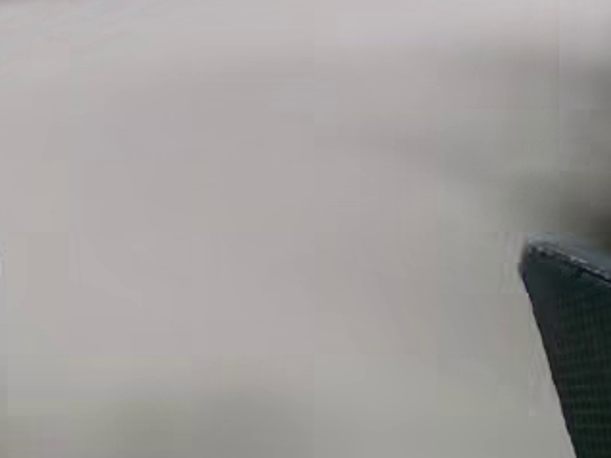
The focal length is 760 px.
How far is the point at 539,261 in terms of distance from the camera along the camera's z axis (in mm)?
104

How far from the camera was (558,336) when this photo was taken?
0.325ft

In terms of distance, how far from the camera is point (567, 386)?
9.7 cm

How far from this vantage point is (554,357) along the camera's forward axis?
0.332 feet
